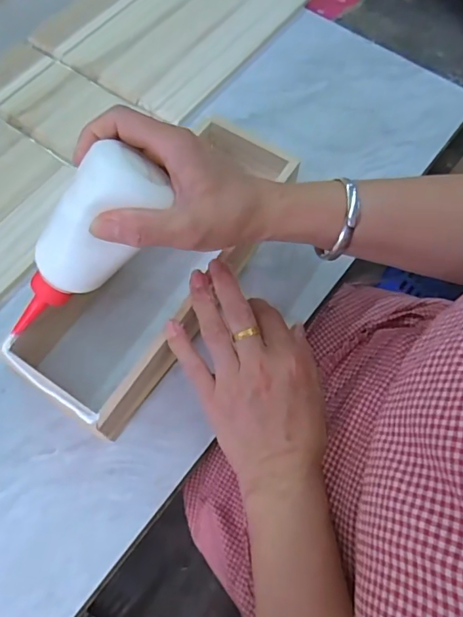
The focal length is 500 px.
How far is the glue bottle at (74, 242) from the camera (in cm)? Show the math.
Opposite edges: (141, 154), (12, 335)
Real size ≈ 14.7 cm
Size in the image = sqrt((141 - 12)^2 + (335 - 154)^2) = 222 px
Depth = focal length * real size / size in the image = 500 * 14.7 / 222 = 33.1 cm
